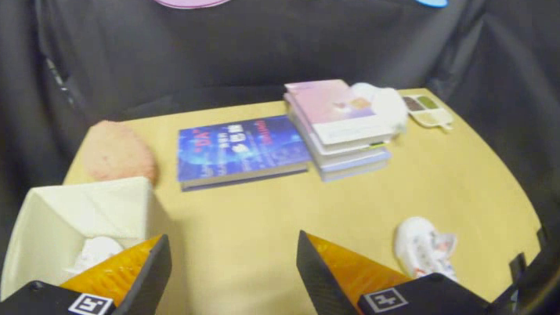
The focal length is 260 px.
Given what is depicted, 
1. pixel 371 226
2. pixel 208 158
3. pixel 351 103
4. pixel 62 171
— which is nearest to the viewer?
pixel 371 226

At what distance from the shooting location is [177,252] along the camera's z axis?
0.376 m

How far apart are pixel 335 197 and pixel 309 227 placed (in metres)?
0.090

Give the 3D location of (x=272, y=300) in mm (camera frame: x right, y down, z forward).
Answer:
(0, 243, 327)

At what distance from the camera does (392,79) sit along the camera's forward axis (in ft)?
2.806

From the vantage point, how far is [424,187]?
49.9cm

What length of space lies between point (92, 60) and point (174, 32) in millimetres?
277

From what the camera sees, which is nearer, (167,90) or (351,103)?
(351,103)

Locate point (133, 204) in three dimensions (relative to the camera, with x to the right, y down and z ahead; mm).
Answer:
(-192, 77, 298)

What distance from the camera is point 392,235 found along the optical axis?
41.6cm

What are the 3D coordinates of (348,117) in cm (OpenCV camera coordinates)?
(14.4, -9.2, 51.8)

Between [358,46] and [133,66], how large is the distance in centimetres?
71.4

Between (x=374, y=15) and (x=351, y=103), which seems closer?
(x=351, y=103)

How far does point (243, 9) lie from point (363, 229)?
0.674 meters

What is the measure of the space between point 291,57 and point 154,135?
483mm

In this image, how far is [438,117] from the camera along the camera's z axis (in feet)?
2.214

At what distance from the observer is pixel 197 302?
1.027 feet

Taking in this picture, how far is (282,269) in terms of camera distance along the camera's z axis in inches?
14.54

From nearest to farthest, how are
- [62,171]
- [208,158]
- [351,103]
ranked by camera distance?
1. [208,158]
2. [351,103]
3. [62,171]

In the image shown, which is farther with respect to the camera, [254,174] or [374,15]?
[374,15]

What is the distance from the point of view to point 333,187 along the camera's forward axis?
1.655 feet

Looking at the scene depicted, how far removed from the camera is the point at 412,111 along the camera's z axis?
689mm

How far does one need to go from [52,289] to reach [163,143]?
57.7 cm
